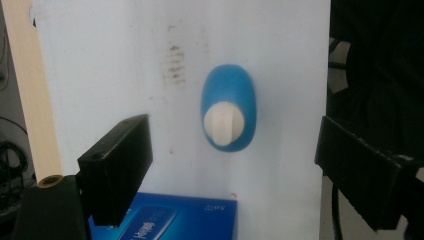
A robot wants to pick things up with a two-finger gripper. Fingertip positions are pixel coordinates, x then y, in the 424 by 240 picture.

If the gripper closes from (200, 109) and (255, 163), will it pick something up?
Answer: No

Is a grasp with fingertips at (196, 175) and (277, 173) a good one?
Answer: No

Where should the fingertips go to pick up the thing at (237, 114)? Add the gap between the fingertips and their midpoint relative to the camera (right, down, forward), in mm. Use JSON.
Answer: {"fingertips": [[197, 132], [262, 106]], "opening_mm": 64, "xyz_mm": [15, 0, 195]}

